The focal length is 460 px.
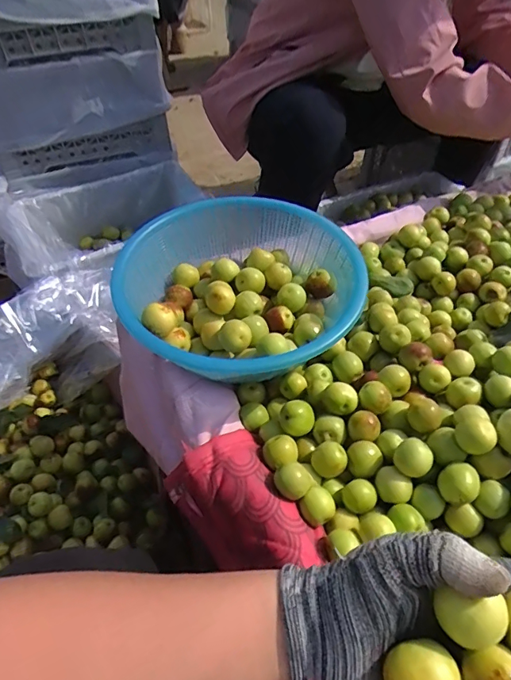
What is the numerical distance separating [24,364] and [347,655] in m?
0.785

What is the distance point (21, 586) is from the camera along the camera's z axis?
26.6 centimetres

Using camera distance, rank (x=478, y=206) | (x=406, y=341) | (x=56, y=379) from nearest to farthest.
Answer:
1. (x=406, y=341)
2. (x=478, y=206)
3. (x=56, y=379)

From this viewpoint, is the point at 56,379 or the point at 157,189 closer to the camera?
the point at 56,379

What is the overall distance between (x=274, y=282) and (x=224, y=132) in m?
0.546

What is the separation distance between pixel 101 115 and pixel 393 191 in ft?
2.341

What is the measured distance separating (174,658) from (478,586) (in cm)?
15.8

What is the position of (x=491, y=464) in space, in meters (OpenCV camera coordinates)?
(0.213, 0.112, 0.417)

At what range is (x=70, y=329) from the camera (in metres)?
0.841

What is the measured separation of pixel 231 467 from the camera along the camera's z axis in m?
0.441

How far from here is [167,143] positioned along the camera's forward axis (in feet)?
3.840

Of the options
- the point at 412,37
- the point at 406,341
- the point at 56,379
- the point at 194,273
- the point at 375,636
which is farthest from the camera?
the point at 56,379

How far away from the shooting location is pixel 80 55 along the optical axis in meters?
1.104

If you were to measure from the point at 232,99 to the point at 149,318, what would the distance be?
67.7 centimetres

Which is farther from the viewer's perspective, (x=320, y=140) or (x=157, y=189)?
(x=157, y=189)

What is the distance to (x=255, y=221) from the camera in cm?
62.8

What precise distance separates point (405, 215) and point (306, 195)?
7.71 inches

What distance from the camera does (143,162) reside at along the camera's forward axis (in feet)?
4.021

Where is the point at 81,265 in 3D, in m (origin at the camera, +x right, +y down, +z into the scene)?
(-0.360, -0.155, 0.955)

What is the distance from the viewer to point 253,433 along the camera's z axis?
0.496m

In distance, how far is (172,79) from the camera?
7.083 feet

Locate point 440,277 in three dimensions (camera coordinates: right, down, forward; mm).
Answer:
(253, -85, 632)

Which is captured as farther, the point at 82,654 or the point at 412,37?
the point at 412,37
